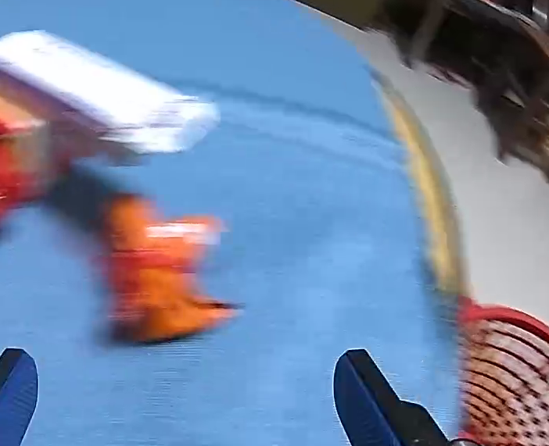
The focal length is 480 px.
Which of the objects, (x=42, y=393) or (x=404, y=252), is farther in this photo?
(x=404, y=252)

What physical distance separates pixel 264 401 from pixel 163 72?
262 millimetres

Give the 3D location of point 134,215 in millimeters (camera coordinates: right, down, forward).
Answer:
(-65, -3, 217)

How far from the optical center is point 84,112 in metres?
0.20

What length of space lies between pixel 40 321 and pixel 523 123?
1961 millimetres

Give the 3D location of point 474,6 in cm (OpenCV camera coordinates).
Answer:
(91.5, -92.8, 183.0)

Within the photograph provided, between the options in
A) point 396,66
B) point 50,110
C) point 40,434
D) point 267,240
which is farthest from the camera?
point 396,66

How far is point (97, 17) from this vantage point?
15.43 inches

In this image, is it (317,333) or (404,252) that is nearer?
(317,333)

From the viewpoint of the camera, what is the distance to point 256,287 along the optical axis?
244mm

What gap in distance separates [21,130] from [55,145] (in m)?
0.02

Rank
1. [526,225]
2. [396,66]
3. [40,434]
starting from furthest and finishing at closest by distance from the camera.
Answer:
[396,66], [526,225], [40,434]

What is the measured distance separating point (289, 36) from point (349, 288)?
0.31m

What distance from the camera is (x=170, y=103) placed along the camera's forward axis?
224 millimetres

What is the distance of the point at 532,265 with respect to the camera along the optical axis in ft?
4.75

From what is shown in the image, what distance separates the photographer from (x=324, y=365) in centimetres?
22.5

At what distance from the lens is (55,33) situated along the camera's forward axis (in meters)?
0.36

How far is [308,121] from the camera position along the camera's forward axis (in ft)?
1.19

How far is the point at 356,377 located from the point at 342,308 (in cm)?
15.1

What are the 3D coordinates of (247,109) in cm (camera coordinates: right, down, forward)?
(-1.9, -8.4, 34.9)

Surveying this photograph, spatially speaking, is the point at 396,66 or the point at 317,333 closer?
the point at 317,333

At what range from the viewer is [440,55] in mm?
2399

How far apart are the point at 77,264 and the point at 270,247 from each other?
10.4cm
